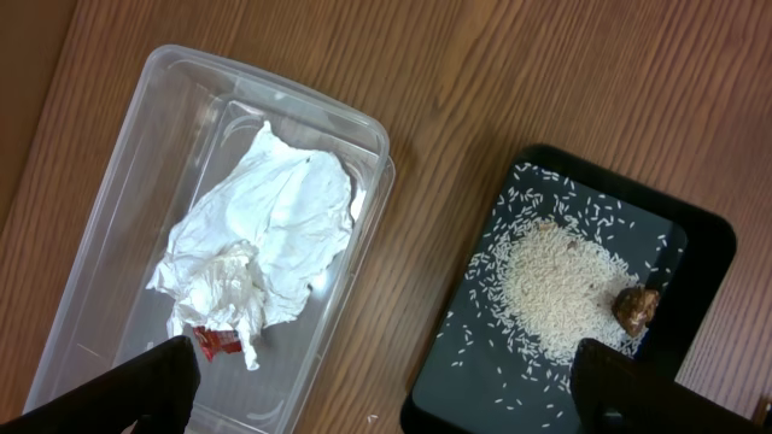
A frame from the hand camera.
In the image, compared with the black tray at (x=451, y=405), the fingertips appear higher.
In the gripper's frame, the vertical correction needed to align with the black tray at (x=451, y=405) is 242 millimetres down.
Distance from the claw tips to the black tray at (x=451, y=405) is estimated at 311 millimetres.
